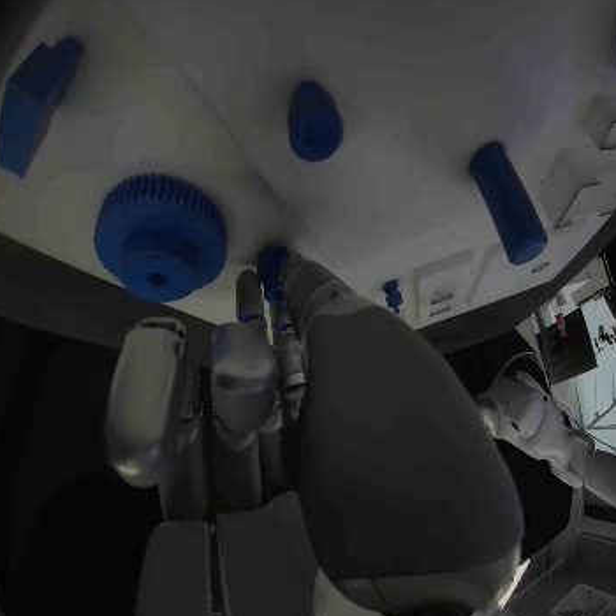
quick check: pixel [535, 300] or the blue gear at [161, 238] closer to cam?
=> the blue gear at [161, 238]
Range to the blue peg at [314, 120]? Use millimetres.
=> around 51 mm
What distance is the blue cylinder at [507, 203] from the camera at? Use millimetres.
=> around 64 mm
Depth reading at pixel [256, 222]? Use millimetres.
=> around 116 mm
